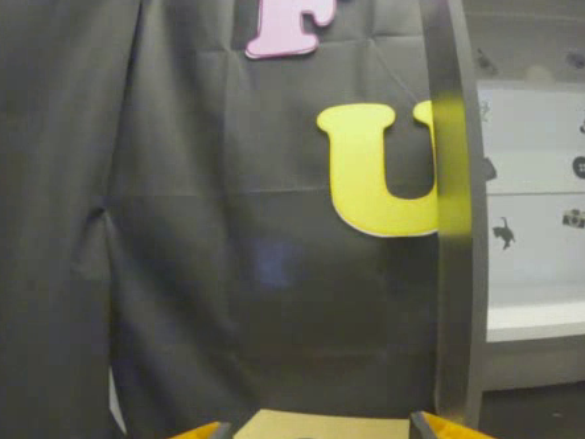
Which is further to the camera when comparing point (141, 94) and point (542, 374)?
point (141, 94)

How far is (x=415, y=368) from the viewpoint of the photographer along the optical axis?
82.6 cm

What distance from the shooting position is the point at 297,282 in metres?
0.892

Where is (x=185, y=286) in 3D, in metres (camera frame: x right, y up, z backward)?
(-0.247, -0.174, -0.937)

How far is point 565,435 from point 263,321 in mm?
661

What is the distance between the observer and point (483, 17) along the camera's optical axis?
66.4 cm

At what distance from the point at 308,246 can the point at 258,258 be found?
0.376 feet

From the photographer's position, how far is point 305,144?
2.989 feet

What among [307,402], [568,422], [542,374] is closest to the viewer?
[568,422]

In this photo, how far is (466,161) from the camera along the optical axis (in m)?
0.365

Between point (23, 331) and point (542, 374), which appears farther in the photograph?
point (23, 331)

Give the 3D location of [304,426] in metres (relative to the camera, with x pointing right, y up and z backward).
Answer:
(0.018, -0.497, -0.798)

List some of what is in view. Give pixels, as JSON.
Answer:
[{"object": "grey cabinet", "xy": [458, 167]}]

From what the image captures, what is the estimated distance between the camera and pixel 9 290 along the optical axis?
27.65 inches

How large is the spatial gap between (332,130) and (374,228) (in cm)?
26.0

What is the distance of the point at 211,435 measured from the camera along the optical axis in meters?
0.130

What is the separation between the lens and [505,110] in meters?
0.642

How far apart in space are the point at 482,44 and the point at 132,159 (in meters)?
0.840
